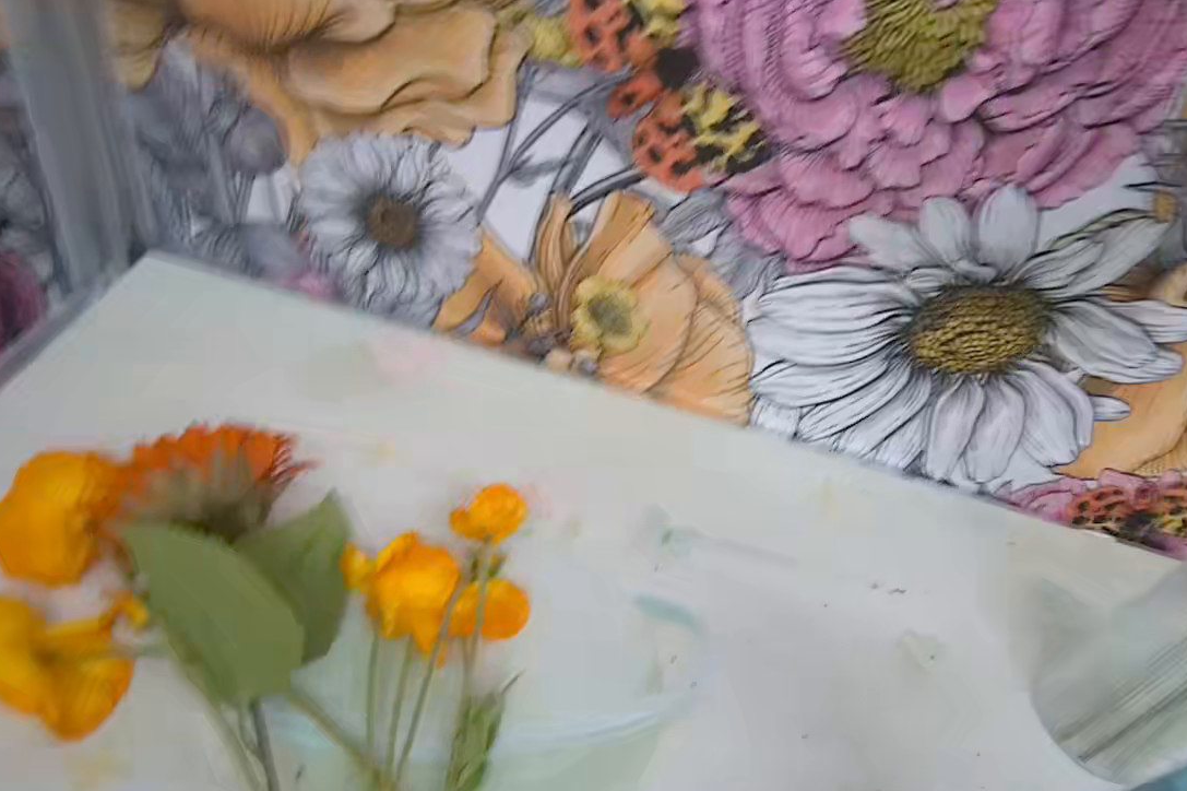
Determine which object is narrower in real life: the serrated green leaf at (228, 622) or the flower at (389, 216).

serrated green leaf

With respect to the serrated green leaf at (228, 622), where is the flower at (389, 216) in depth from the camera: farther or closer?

farther

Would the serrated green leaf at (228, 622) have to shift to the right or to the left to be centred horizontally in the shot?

right

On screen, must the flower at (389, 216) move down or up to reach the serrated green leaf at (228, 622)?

down

